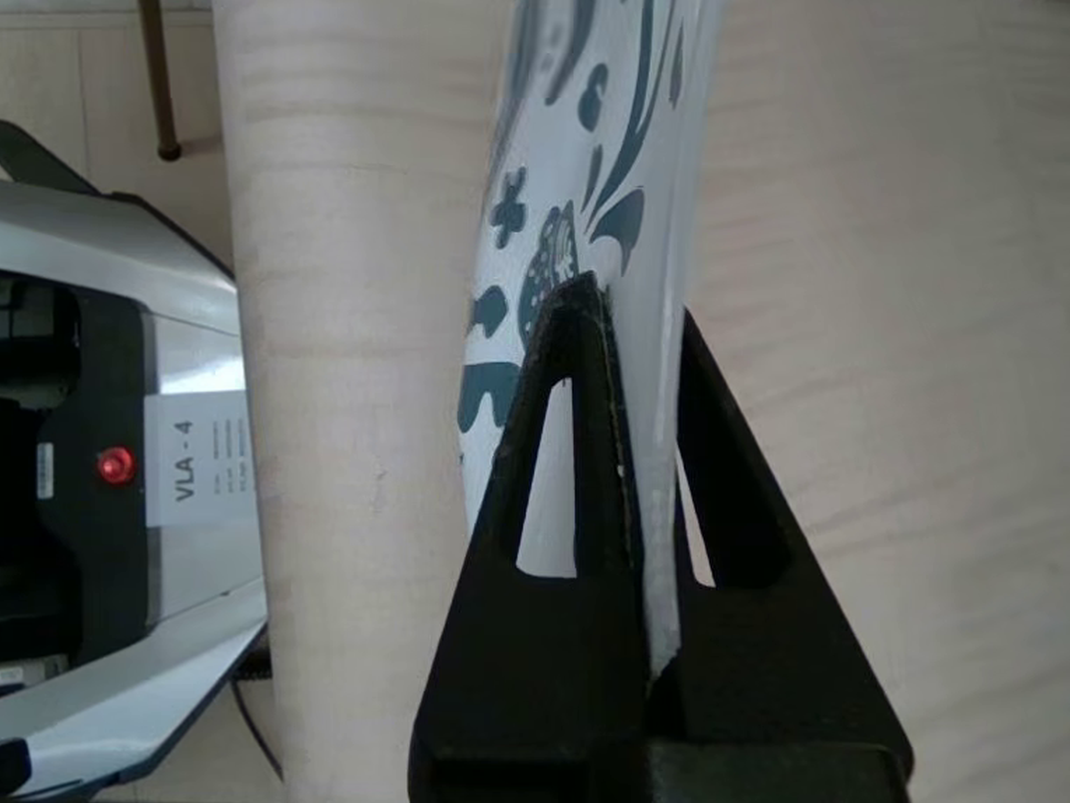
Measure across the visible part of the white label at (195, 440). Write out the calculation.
Real size: about 10.7 cm
Edge pixels: (193, 393), (201, 523)
Size in the image = sqrt((201 - 193)^2 + (523 - 393)^2) = 130 px
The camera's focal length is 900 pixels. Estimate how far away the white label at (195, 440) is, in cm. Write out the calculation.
Distance from the camera = focal length * real size / size in the image = 900 * 10.7 / 130 = 74.1 cm
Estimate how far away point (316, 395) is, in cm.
23.2
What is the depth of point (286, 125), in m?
0.256
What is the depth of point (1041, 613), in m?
0.266
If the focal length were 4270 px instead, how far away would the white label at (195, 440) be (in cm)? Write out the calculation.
Distance from the camera = focal length * real size / size in the image = 4270 * 10.7 / 130 = 351.5 cm
